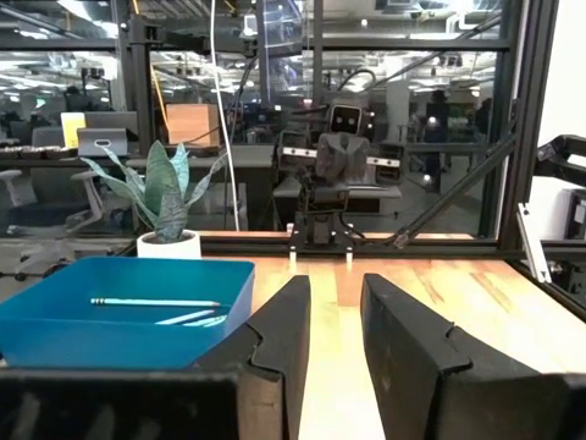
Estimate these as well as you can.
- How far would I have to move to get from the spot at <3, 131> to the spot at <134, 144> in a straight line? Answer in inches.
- 74.6 in
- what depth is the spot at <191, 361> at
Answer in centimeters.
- 39.5 cm
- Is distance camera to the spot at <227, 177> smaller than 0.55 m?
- no
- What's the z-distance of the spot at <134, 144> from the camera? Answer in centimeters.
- 193.2 cm
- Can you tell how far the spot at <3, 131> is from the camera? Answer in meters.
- 3.081 m
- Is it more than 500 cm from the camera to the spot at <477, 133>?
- no
